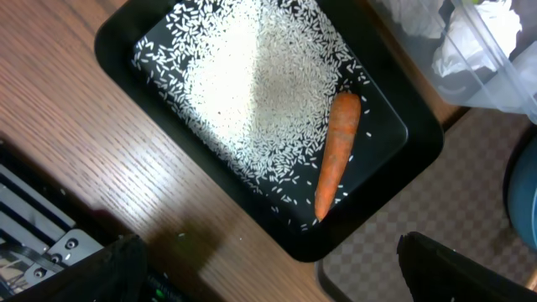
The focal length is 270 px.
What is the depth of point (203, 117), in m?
0.258
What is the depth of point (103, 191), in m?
0.262
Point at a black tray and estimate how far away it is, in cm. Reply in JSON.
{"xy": [424, 137], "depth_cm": 27.3}
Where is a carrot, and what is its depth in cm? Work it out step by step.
Pixel: (336, 151)
Edge pixels: (326, 214), (348, 92)
Size in pixels = sqrt((348 - 326)^2 + (214 - 92)^2) = 124 px
Real size ≈ 12.4 cm
Depth = focal length * real size / size in pixels = 270 * 12.4 / 124 = 27.0 cm
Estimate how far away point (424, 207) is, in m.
0.310
